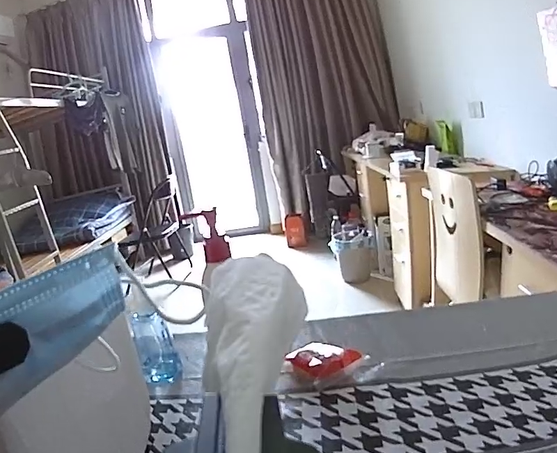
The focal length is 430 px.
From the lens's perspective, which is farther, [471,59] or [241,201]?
[241,201]

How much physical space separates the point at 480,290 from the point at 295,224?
251.8 cm

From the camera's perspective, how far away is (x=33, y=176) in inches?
75.91

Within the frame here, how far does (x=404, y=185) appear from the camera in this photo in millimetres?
1814

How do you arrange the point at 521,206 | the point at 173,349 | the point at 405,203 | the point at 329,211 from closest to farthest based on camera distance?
the point at 173,349
the point at 521,206
the point at 405,203
the point at 329,211

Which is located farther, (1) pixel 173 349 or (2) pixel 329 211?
(2) pixel 329 211

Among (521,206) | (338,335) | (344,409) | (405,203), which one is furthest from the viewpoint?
(405,203)

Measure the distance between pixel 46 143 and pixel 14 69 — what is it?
86.5 cm

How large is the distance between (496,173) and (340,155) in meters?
2.082

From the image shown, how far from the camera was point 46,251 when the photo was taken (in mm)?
2704

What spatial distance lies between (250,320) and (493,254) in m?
1.073

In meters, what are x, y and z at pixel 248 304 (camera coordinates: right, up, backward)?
(-0.010, -0.026, -0.140)

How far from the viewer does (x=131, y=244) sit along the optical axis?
3112 mm

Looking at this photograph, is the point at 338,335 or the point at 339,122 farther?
the point at 339,122

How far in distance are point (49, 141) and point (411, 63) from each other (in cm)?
334.0

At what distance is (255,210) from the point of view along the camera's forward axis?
4.061m

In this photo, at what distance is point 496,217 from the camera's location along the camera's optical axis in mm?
980

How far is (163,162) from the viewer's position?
3.767 metres

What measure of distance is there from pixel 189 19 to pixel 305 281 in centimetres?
270.1

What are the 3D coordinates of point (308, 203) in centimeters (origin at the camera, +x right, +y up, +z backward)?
(26.2, 19.8, -369.7)

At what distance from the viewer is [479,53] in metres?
1.877

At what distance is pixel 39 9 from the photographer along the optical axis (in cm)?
344.4

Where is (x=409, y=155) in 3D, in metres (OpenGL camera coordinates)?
(0.610, 0.343, -1.925)
